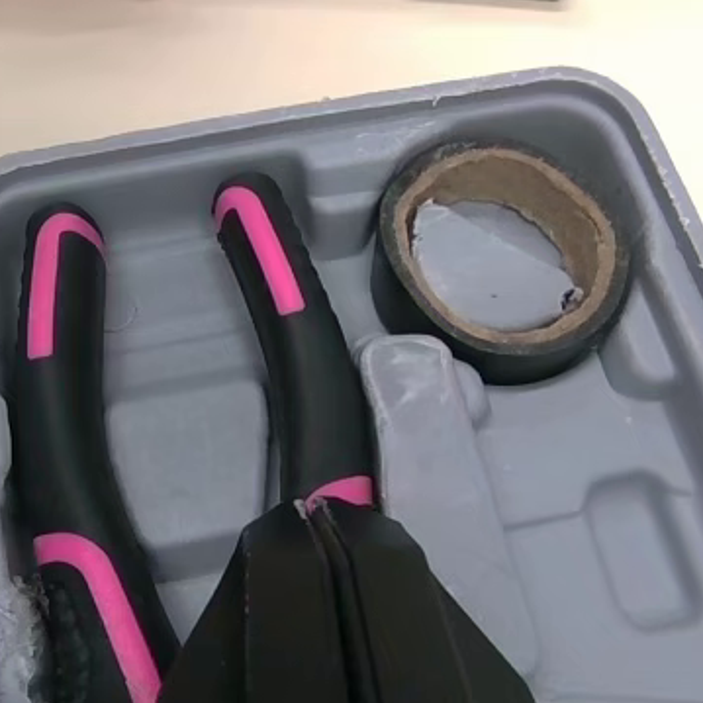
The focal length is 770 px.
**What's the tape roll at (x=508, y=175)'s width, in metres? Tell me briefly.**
A grasp on the tape roll at (x=508, y=175) requires a jaw opening of about 0.041 metres.

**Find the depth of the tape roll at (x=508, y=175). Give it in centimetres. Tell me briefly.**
From the lens, the tape roll at (x=508, y=175) is about 12.7 centimetres away.

